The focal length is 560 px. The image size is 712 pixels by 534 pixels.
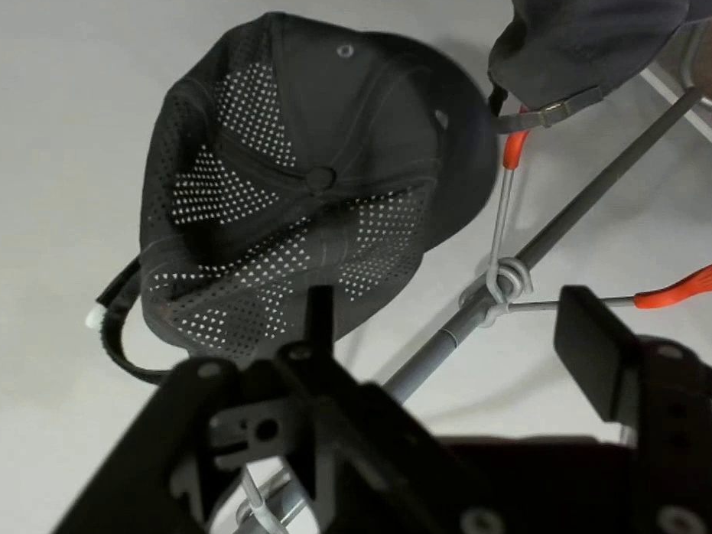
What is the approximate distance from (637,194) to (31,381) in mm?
1104

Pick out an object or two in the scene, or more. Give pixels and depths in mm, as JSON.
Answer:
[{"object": "cap", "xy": [313, 144], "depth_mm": 263}]

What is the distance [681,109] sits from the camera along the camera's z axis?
1054 millimetres

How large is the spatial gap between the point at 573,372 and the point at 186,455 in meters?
0.109

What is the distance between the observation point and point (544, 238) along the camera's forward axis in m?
0.774

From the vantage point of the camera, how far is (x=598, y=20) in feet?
1.468

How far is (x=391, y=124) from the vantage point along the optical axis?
253 millimetres

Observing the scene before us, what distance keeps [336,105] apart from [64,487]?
1.655 feet

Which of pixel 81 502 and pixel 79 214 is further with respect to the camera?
pixel 79 214

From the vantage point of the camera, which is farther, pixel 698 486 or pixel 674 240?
pixel 674 240

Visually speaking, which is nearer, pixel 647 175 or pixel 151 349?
pixel 151 349

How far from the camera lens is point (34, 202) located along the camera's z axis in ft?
2.210

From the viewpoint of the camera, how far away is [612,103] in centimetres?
126.9

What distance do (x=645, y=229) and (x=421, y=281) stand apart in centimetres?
54.4

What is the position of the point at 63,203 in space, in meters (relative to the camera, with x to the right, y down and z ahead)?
(-0.361, -0.079, 0.687)

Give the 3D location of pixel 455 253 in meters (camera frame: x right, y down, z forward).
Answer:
(0.159, -0.021, 0.899)

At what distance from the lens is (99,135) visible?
745 millimetres

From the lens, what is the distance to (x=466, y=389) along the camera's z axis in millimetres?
790
